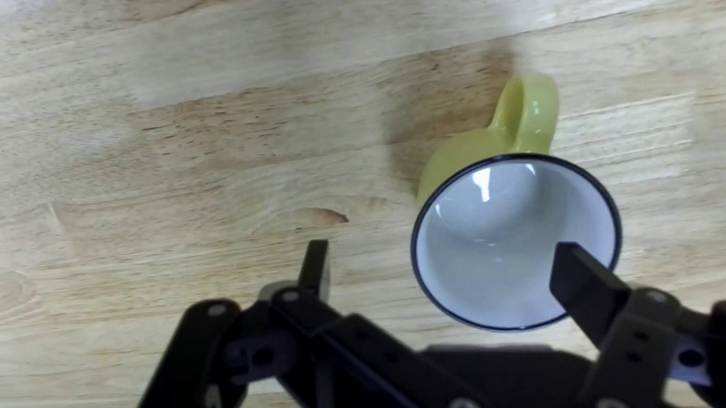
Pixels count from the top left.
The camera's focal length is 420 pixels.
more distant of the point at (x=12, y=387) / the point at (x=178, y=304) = the point at (x=12, y=387)
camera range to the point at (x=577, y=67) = 9.6 in
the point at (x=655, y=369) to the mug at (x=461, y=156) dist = 5.6 in
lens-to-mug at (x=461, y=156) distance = 8.3 in
